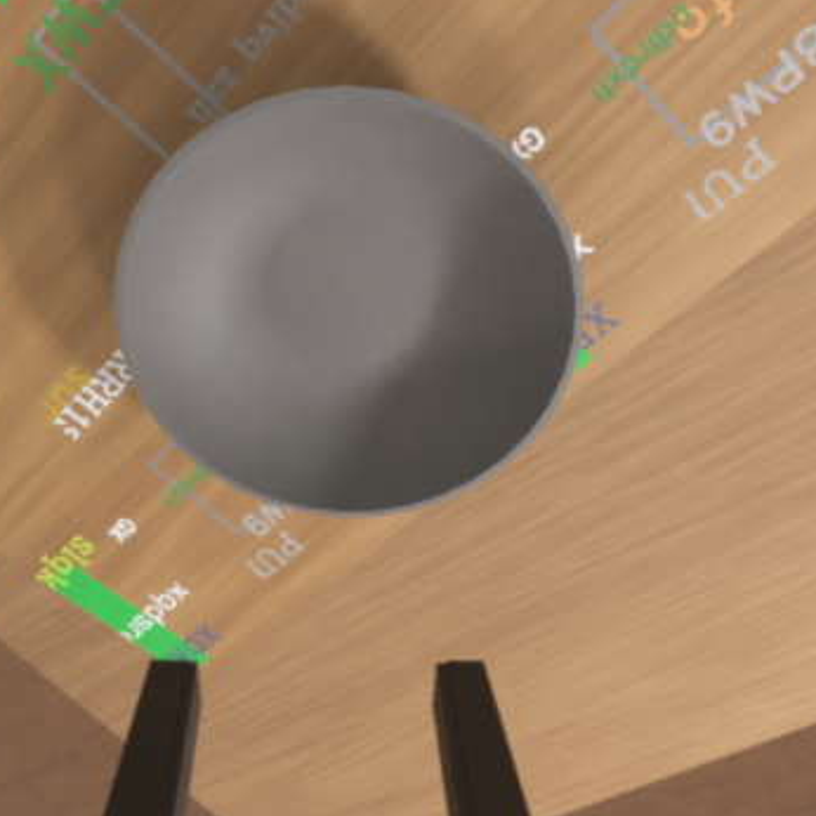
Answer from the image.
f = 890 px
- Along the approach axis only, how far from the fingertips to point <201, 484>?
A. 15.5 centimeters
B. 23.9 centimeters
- B.
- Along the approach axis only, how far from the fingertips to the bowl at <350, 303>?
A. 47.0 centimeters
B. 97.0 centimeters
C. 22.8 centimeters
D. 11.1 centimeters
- C.
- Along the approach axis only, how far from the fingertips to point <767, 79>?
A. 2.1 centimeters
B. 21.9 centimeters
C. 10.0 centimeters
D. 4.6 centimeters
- B.
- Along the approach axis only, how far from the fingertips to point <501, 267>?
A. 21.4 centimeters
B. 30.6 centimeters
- A.
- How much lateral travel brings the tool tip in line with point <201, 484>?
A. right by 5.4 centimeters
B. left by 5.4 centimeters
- B.
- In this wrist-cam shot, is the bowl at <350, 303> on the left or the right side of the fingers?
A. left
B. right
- B.
